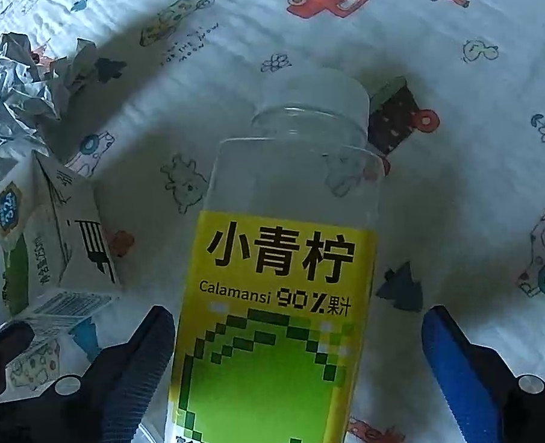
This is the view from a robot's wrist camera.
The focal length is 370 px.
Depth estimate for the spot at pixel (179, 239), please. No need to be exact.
15 cm.
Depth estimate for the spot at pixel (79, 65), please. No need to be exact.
18 cm.
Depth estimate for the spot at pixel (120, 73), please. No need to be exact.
18 cm.
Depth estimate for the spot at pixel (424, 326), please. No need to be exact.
11 cm.
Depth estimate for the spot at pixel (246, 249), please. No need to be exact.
10 cm.
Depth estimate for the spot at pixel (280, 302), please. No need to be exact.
9 cm.
